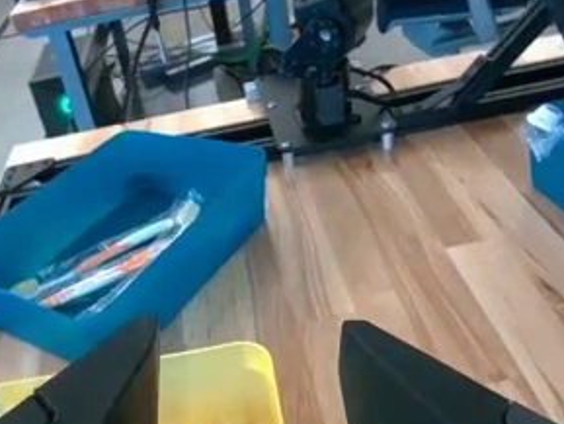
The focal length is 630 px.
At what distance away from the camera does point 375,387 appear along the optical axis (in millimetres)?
90

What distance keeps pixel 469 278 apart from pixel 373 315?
0.08 m

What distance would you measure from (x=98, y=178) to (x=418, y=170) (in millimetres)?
327

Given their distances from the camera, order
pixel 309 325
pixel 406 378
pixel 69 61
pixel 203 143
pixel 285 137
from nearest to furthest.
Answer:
1. pixel 406 378
2. pixel 309 325
3. pixel 203 143
4. pixel 285 137
5. pixel 69 61

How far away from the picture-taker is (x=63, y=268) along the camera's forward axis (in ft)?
1.85

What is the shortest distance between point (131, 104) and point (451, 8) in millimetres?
1253

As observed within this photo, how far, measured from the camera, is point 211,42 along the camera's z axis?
2.95 meters

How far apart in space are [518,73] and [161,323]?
1.668 feet

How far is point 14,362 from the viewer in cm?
48.8

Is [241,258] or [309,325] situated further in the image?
[241,258]

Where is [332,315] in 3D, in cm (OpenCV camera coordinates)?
(3.8, 8.1, 49.9)

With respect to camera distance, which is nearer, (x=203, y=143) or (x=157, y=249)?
(x=157, y=249)

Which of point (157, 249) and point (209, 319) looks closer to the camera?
point (209, 319)

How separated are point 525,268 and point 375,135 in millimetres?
243

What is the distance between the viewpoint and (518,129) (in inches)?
27.76

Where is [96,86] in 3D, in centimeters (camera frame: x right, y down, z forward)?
(-61.3, -41.2, 204.2)

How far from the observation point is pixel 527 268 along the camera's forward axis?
0.52 meters

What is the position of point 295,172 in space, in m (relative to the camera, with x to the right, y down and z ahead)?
(0.012, -0.041, 0.690)

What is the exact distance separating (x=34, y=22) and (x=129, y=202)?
3.709 feet

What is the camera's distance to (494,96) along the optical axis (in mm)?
728

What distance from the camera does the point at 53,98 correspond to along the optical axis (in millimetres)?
2176

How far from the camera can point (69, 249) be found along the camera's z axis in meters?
0.61

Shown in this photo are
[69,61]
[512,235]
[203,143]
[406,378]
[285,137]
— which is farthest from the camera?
[69,61]
